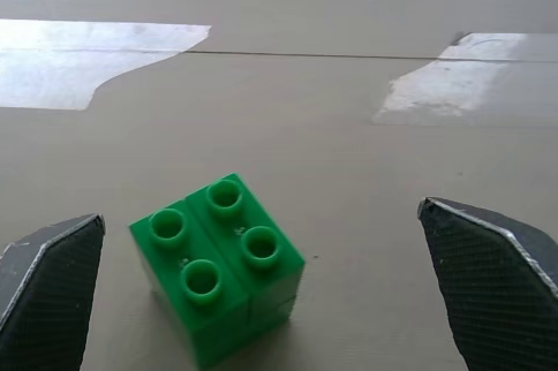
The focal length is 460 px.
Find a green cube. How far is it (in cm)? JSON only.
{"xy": [224, 269], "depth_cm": 10.7}
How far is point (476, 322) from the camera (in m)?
0.079
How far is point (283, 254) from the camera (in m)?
0.108
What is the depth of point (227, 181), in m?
0.118
